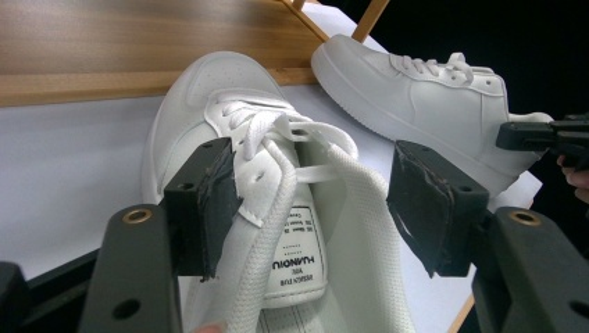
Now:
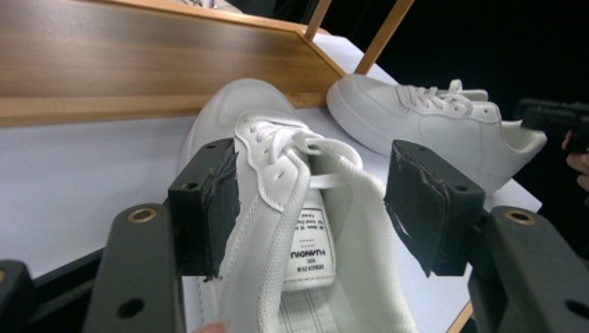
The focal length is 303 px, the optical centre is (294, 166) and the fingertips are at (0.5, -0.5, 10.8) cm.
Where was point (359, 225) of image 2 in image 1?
[353, 226]
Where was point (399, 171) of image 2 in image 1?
[402, 171]
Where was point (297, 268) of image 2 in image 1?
[281, 281]
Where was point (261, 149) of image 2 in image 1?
[236, 138]
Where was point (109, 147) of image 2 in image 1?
[60, 135]
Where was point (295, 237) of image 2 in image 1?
[278, 244]
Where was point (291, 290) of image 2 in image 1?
[272, 307]
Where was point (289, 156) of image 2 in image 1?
[270, 150]
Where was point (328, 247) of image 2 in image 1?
[318, 252]
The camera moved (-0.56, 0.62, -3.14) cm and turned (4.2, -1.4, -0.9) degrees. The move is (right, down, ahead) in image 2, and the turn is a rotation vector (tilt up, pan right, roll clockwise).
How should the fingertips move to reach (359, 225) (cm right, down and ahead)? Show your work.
Same point in image 1: (353, 226)
Lens distortion: small
Without the rotation = (353, 226) rotated by (-4.2, 1.4, 0.9) degrees = (361, 251)
Parallax in y = 251 - 225 = 26 px
Pixels from centre = 251 - 166 = 85 px
Depth = (focal length × move down - pixels from centre × move ahead) / parallax = (303 × 0.62 - 85 × (-3.14)) / 26 = (187.86 - (-266.9)) / 26 = 454.76 / 26 = 17.5 cm
Right of the camera = (x - centre x) × depth / focal length = (359 - 294) × 17.5 / 303 = 3.8 cm
Down from the camera = (y - centre y) × depth / focal length = (225 - 166) × 17.5 / 303 = 3.4 cm
From the fingertips = (right, down, depth) - fingertips = (3.8, 3.4, 17.5) - (0.5, -0.5, 10.8) = (3.3, 3.9, 6.7) cm
Between the fingers? no
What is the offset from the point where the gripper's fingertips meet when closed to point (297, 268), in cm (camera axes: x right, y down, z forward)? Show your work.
Same point in image 1: (281, 281)
Lens distortion: small
Without the rotation = (281, 281) rotated by (-4.2, 1.4, 0.9) degrees = (286, 307)
Parallax in y = 307 - 268 = 39 px
Pixels from centre = 307 - 166 = 141 px
Depth = (focal length × move down - pixels from centre × move ahead) / parallax = (303 × 0.62 - 141 × (-3.14)) / 39 = (187.86 - (-442.74)) / 39 = 630.6 / 39 = 16.2 cm
Right of the camera = (x - centre x) × depth / focal length = (297 - 294) × 16.2 / 303 = 0.2 cm
Down from the camera = (y - centre y) × depth / focal length = (268 - 166) × 16.2 / 303 = 5.5 cm
From the fingertips = (right, down, depth) - fingertips = (0.2, 5.5, 16.2) - (0.5, -0.5, 10.8) = (-0.3, 6.0, 5.4) cm
Between the fingers? no
